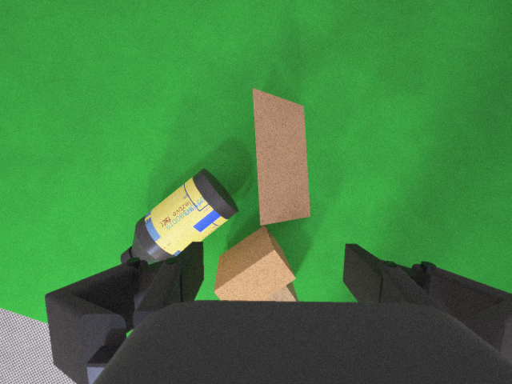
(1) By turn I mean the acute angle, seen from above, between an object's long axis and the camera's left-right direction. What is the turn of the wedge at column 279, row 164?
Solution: 87 deg
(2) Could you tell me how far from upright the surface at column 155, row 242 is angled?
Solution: 81 deg
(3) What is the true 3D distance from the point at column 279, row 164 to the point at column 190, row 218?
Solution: 11.7 cm
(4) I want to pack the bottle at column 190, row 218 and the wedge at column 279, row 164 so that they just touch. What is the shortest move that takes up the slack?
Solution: 2.6 cm
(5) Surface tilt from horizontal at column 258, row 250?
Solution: 76 deg
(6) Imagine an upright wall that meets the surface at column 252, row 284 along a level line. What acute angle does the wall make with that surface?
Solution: 76 deg
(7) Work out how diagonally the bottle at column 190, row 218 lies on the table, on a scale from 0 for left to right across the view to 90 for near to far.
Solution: 38 deg
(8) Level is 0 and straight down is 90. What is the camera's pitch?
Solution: 87 deg
